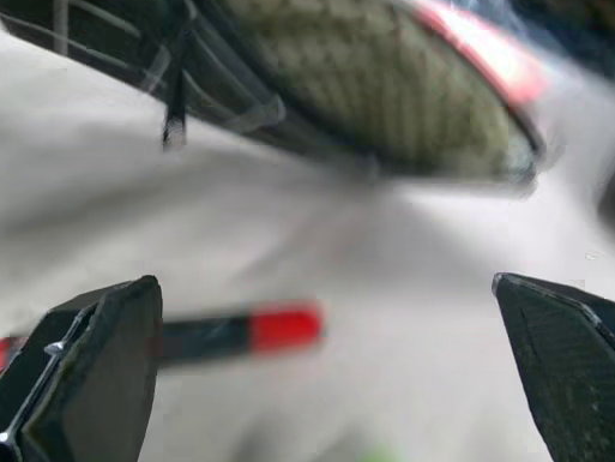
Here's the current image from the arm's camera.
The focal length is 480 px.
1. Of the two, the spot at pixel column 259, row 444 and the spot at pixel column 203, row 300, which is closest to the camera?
The spot at pixel column 259, row 444.
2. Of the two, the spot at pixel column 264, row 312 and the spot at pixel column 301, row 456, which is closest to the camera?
The spot at pixel column 301, row 456.
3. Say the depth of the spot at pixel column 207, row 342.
~17.9 centimetres.
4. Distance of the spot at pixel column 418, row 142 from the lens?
~18.9 centimetres.
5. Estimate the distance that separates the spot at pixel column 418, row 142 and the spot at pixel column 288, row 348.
~9.9 centimetres.
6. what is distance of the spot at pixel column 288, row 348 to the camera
~19.8 centimetres.
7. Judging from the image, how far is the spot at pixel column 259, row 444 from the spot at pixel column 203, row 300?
~6.5 centimetres.
